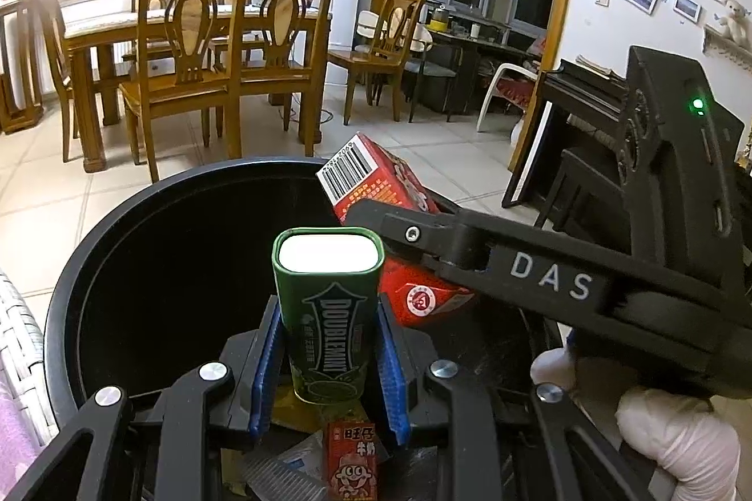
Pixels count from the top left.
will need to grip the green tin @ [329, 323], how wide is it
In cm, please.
The green tin @ [329, 323]: about 2.9 centimeters.
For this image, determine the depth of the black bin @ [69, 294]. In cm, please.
It's 14.0 centimeters away.
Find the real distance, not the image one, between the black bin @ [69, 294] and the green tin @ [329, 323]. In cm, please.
~13.6 centimeters
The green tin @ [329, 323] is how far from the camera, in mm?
Close to 104 millimeters.
